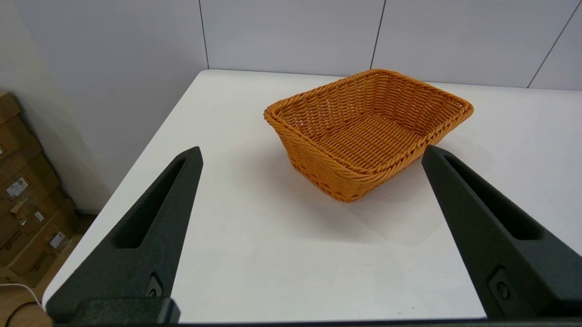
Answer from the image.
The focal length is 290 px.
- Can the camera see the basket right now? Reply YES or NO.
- YES.
